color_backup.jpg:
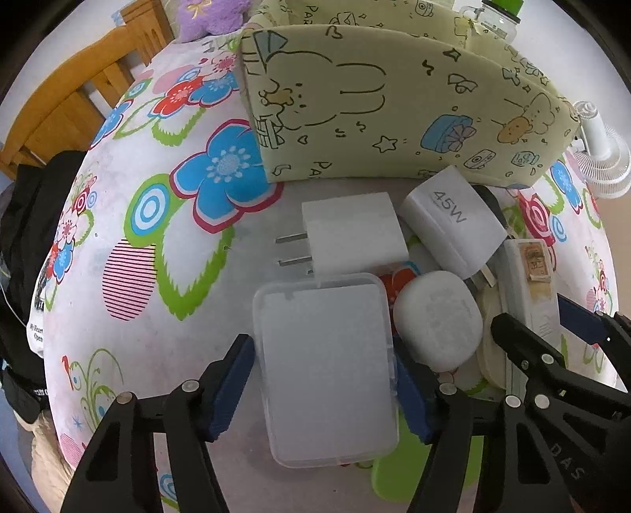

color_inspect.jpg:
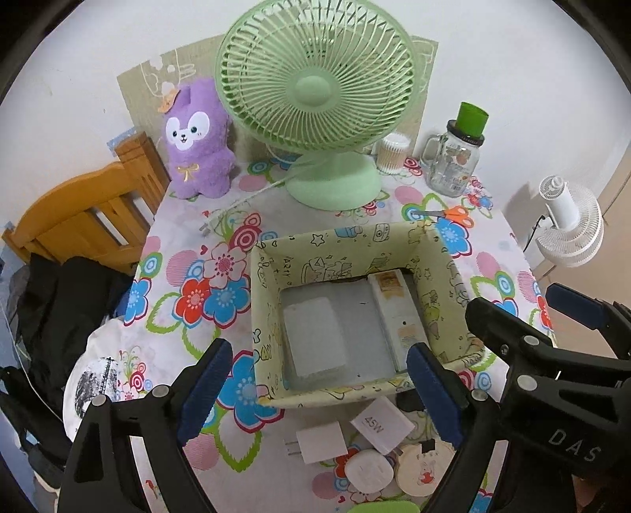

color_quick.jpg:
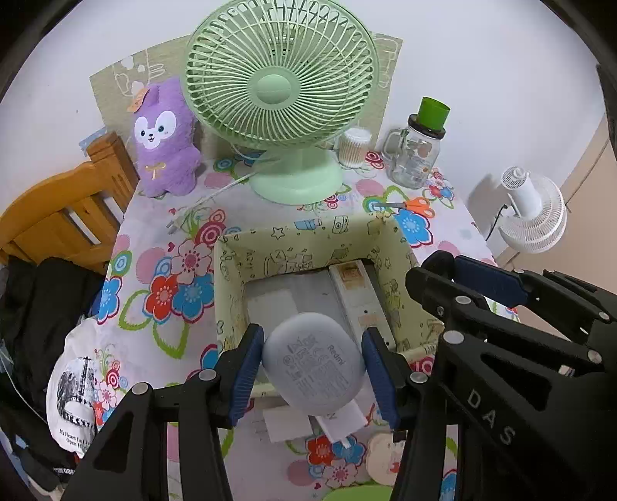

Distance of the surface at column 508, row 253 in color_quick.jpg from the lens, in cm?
101.4 centimeters
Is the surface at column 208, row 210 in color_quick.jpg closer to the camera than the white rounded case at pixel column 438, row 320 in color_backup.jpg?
No
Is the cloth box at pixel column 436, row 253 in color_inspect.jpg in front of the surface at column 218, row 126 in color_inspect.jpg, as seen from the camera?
Yes
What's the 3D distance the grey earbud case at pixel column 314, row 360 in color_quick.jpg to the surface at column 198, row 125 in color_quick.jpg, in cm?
47.9 centimeters
